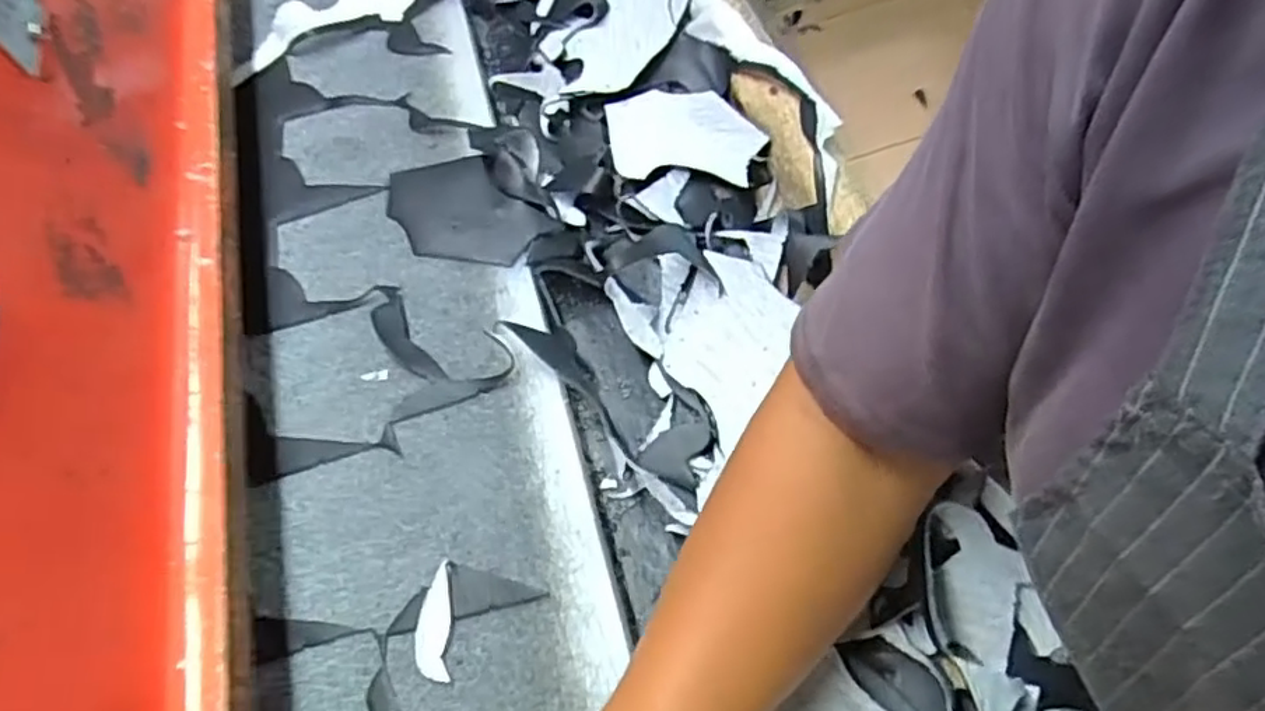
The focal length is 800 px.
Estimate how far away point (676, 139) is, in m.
0.601
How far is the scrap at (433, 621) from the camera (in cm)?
44.0
